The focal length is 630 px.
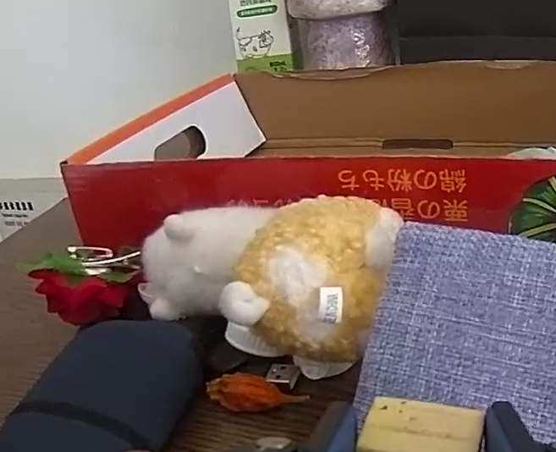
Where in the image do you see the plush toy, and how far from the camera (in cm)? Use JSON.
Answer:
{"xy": [285, 274], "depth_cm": 21.1}

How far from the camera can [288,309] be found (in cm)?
21.0

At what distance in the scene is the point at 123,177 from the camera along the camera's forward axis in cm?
35.1

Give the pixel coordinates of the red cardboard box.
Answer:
(360,186)

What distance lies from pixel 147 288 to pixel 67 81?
88.5cm

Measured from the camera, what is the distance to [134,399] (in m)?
0.24

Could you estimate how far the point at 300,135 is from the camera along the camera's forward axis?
55.7cm

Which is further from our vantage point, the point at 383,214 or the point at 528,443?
the point at 383,214

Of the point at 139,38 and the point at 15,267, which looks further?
the point at 139,38

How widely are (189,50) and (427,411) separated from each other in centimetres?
89.4

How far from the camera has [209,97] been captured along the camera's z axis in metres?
0.52

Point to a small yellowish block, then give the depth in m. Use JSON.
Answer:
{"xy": [420, 440], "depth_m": 0.130}

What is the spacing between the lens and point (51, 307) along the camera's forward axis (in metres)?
0.32

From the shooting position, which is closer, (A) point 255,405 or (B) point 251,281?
(B) point 251,281

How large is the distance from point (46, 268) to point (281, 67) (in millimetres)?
533

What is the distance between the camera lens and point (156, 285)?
29.6cm

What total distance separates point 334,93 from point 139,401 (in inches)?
14.01

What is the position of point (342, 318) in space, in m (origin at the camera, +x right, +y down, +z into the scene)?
(0.021, 0.031, 0.211)

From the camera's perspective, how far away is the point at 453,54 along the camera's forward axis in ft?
2.17

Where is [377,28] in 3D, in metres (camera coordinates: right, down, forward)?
(0.111, -0.237, 0.721)
